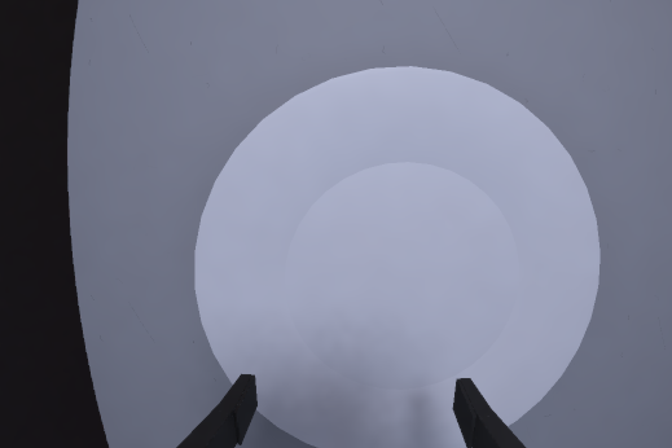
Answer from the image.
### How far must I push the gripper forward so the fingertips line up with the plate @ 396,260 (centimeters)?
10.3

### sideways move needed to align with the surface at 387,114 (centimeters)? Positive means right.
+1.7

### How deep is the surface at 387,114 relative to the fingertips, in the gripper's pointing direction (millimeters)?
92

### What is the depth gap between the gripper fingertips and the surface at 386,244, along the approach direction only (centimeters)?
10.2

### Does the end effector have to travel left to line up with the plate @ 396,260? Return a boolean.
false

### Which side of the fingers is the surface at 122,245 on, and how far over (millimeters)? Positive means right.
-156

